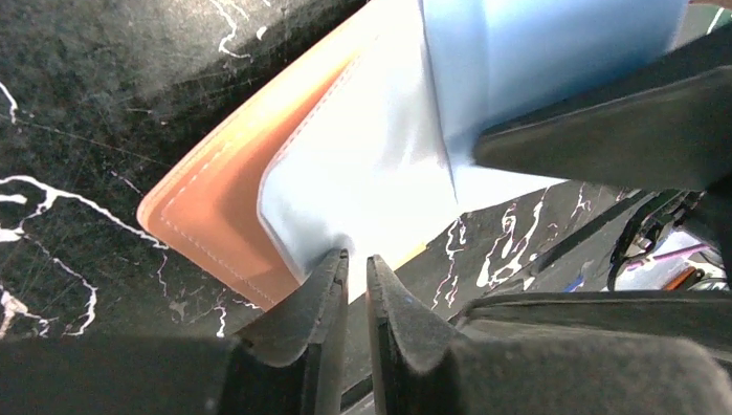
**Question:** distance from the spot at (42, 85) to the spot at (196, 321)? In centimeters, please. Just the number.
**Answer:** 7.9

**Question:** I need the actual distance from the spot at (699, 328) to the spot at (272, 52), not the on-screen one. In centimeters, please. Just the number.
**Answer:** 10.1

**Question:** When you look at this picture and think about how far things are from the camera, which would you say is nearer, the spot at (356, 1) or the spot at (42, 85)?
**Answer:** spot at (42, 85)

**Question:** Is the spot at (699, 328) further away from the camera than the spot at (196, 321)?
**Answer:** No.

